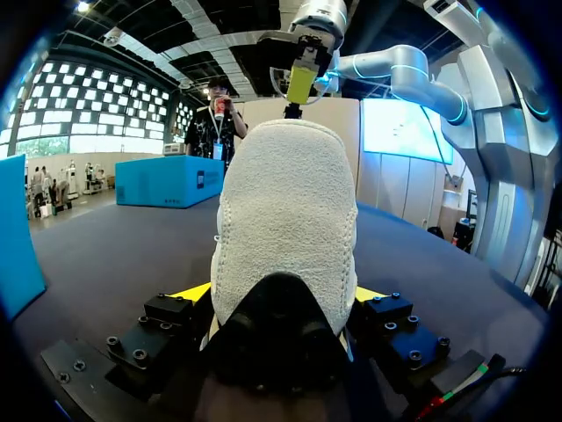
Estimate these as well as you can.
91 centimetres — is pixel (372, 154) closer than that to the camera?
No.

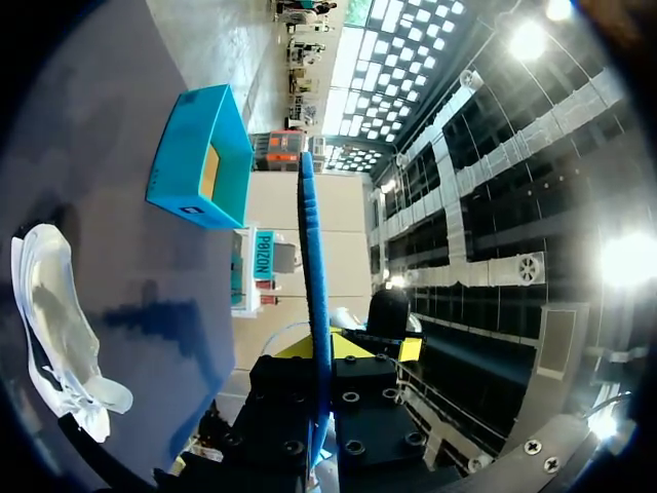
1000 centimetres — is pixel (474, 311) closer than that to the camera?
Yes.

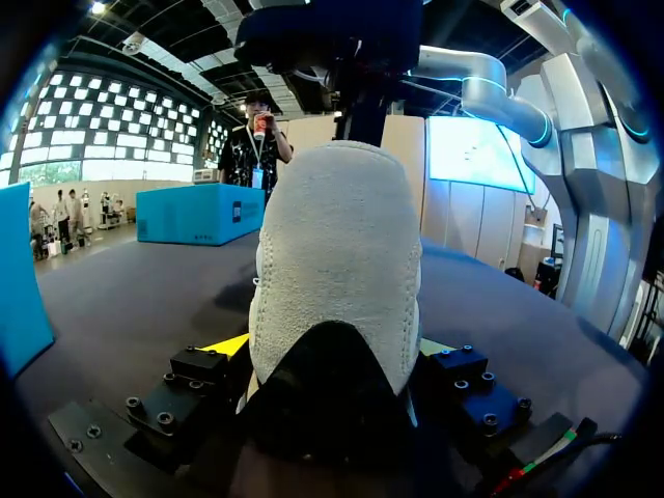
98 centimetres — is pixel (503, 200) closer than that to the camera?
No.

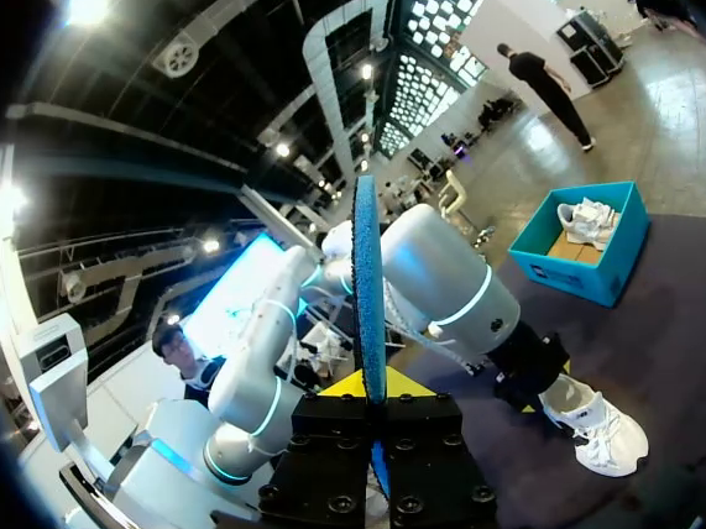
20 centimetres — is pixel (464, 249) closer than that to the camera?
No.

